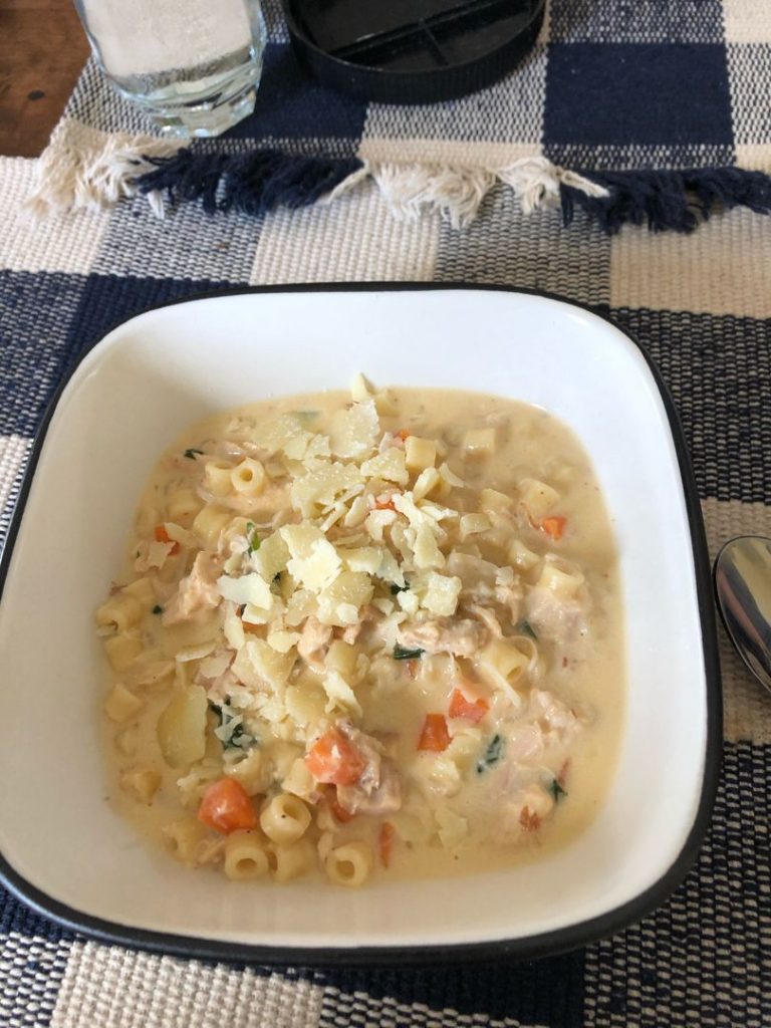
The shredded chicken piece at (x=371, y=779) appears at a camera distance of 34 centimetres.
